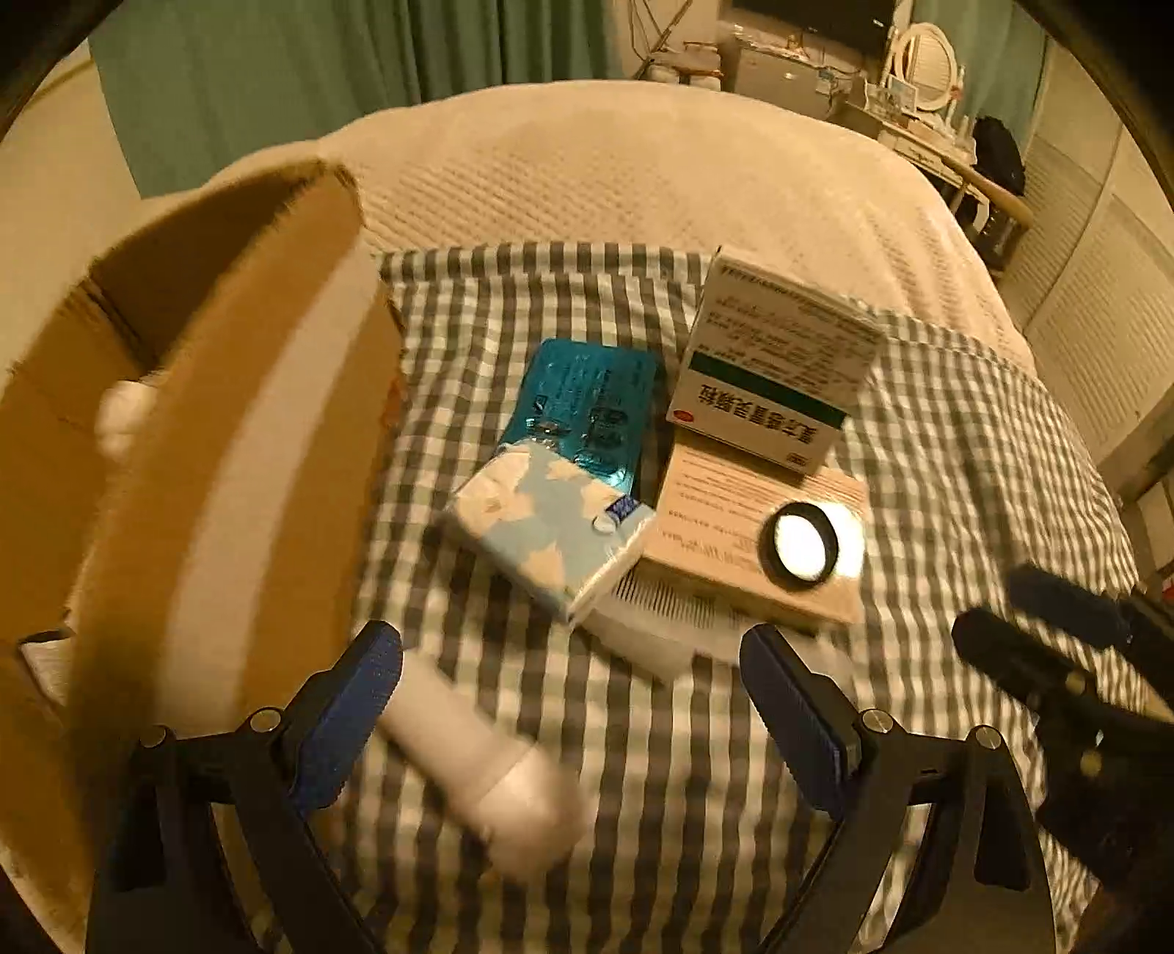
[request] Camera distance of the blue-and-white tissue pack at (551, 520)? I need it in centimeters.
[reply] 16.3 centimeters.
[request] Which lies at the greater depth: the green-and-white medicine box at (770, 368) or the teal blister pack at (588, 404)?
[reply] The teal blister pack.
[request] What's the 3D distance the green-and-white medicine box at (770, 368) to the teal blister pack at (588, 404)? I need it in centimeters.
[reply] 9.8 centimeters.
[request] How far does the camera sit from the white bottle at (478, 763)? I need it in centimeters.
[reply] 13.3 centimeters.
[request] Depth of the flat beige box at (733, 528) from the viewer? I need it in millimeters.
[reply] 178 millimeters.
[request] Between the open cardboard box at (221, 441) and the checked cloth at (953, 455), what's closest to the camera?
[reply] The open cardboard box.
